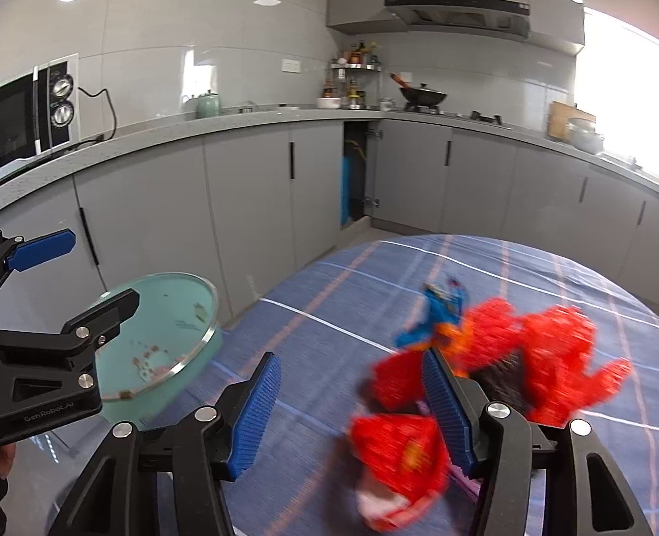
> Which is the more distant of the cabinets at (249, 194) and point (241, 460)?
The cabinets at (249, 194).
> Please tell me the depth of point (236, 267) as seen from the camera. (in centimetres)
103.3 cm.
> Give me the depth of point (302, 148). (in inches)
44.8 in.
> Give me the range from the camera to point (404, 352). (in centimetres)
19.3 cm.
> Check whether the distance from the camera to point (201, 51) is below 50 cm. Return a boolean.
False
